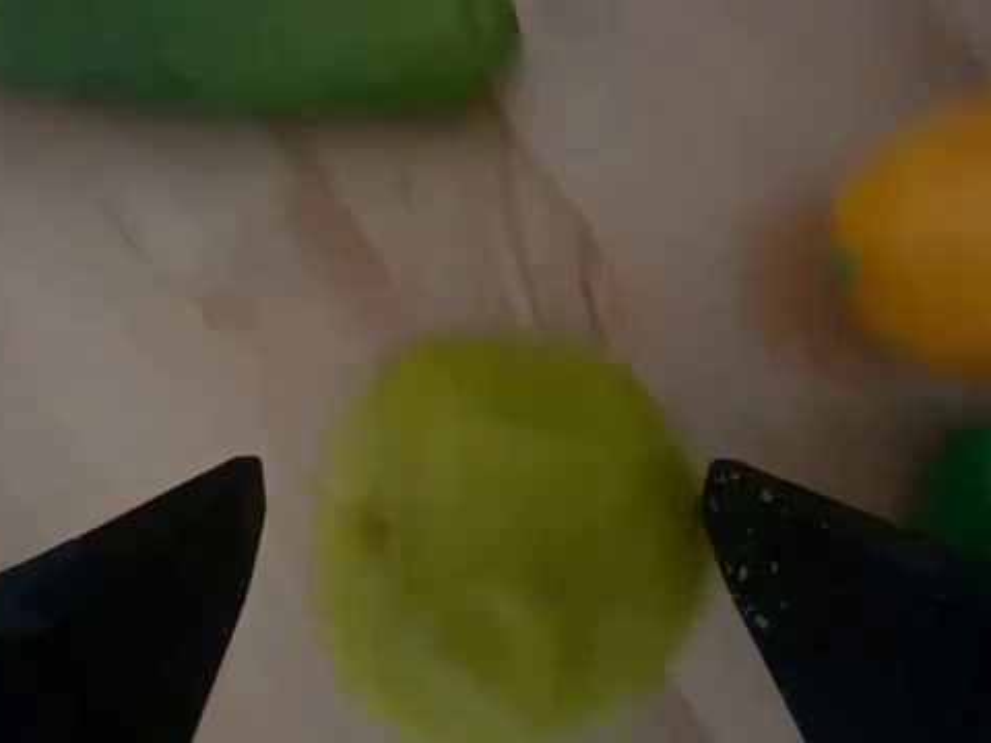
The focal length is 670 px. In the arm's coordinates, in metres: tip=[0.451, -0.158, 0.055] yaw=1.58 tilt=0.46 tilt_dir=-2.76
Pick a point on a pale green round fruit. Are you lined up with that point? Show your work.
Pale green round fruit: pixel (500, 541)
Spot straight below the gripper: (500, 493)
Error right in the picture ≈ 0.000 m
Error up in the picture ≈ -0.008 m
Picture right, in the arm's axes = (cos(yaw), sin(yaw)) = (cos(1.58), sin(1.58)) = (-0.009, 1.000)
Picture up, in the arm's axes = (-sin(yaw), cos(yaw)) = (-1.000, -0.009)
Move = error right × picture right + error up × picture up = 0.000 × (-0.009, 1.000) + (-0.008) × (-1.000, -0.009) = (0.008, 0.000) m
Goal = tip + move = (0.451, -0.158) + (0.008, 0.000) = (0.459, -0.158) m
Length of the move = √(0.008² + 0.000²) = 0.008 m
Lined up (within 0.02 m)? 0.008 < 0.02, so yes
